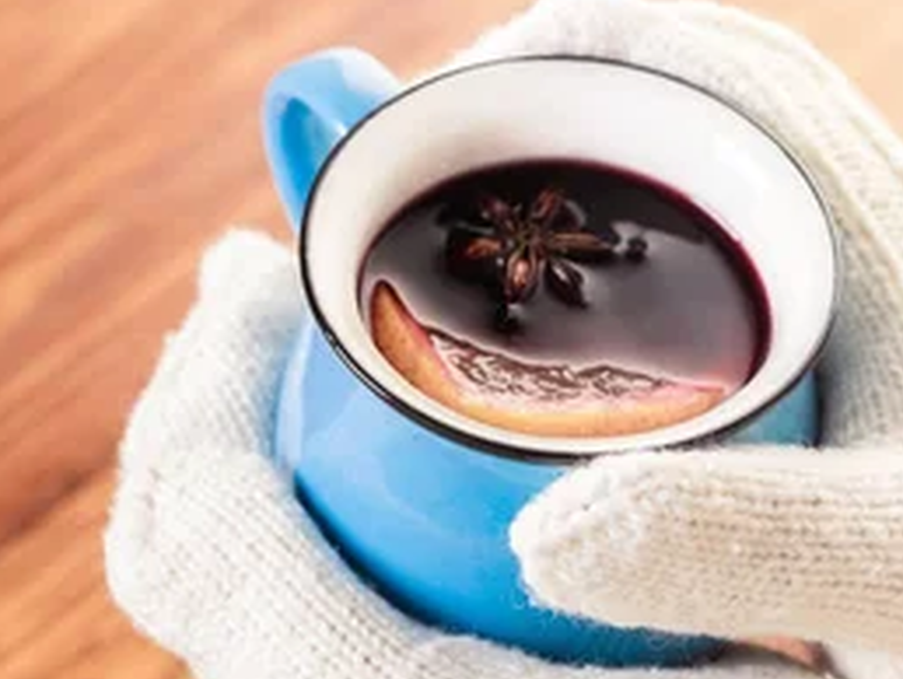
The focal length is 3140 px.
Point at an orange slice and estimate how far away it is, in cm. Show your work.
Position in the image: (526, 383)
Endpoints: (376, 344), (705, 411)
Apparent size = √((705 - 376)² + (411 - 344)²) = 336 px
Physical size ≈ 5.5 cm
Distance from the camera = focal length · physical size / apparent size = 3140 · 5.5 / 336 = 51.4 cm
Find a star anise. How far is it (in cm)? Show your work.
Position in the image: (526, 250)
Endpoints: (449, 243), (614, 253)
Apparent size = √((614 - 449)² + (253 - 243)²) = 165 px
Physical size ≈ 2.7 cm
Distance from the camera = focal length · physical size / apparent size = 3140 · 2.7 / 165 = 51.4 cm
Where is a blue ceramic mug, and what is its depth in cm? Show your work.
Position in the image: (432, 449)
Endpoints: (404, 603), (600, 64)
Apparent size = √((600 - 404)² + (603 - 64)²) = 574 px
Physical size ≈ 9.6 cm
Distance from the camera = focal length · physical size / apparent size = 3140 · 9.6 / 574 = 52.5 cm
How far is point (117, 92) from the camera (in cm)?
74.2
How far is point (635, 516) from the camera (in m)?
0.478
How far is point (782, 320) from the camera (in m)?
0.517
